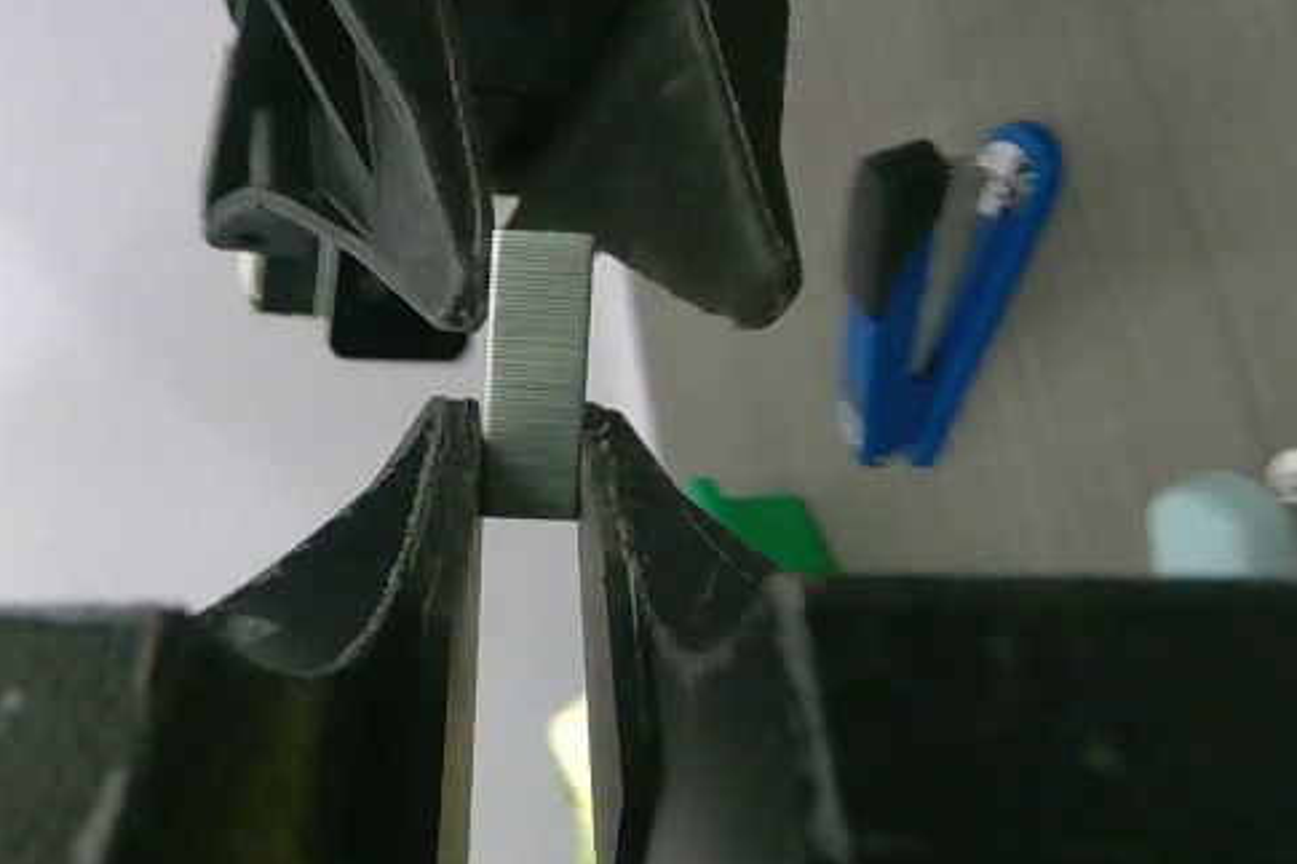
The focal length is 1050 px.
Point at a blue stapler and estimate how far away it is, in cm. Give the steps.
Location: (907, 367)
Edge pixels: (846, 245), (1002, 317)
Size in the image = sqrt((1002 - 846)**2 + (317 - 245)**2) = 172 px
True size ~ 6.7 cm
Depth = focal length * true size / size in the image = 1050 * 6.7 / 172 = 40.9 cm
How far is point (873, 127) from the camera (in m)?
0.466
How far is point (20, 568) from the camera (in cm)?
63.3
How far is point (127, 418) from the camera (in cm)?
67.2
